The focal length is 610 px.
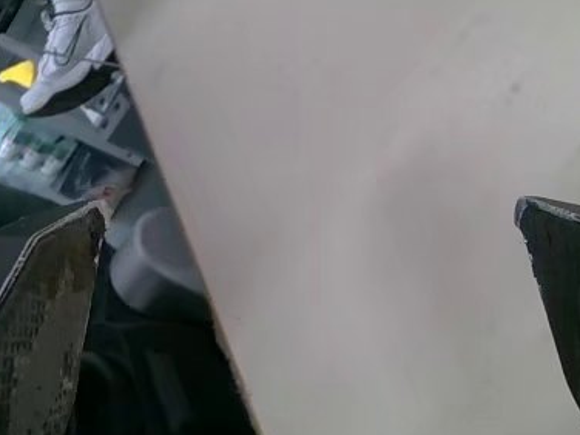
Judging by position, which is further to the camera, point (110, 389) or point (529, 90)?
point (110, 389)

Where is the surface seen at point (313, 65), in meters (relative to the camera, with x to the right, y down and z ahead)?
(0.008, -0.053, 0.210)

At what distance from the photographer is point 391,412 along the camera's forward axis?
0.482ft

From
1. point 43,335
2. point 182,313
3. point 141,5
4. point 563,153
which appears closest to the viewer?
point 43,335

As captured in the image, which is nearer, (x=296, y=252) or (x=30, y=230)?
(x=30, y=230)

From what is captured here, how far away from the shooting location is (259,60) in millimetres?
231

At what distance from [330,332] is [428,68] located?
0.081 meters

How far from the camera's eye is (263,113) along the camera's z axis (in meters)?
0.220

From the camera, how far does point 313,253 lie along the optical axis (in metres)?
0.182

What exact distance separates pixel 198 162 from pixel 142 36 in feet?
0.325

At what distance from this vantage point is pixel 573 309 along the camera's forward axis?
8.8 centimetres

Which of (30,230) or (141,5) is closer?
(30,230)

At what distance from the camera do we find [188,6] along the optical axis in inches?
10.97

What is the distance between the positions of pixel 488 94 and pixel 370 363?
7.7cm

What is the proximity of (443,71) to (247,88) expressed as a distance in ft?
0.277

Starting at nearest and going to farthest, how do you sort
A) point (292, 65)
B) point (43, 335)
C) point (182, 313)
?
point (43, 335), point (292, 65), point (182, 313)

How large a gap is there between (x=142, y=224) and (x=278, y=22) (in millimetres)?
244

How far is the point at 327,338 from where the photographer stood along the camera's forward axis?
0.551 feet

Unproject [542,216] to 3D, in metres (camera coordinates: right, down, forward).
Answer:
(0.041, 0.000, 0.098)

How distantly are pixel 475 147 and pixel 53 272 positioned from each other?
0.114m

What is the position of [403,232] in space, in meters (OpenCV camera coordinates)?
(0.030, 0.004, 0.163)

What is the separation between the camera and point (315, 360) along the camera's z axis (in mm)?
169

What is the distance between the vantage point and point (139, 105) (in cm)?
27.6
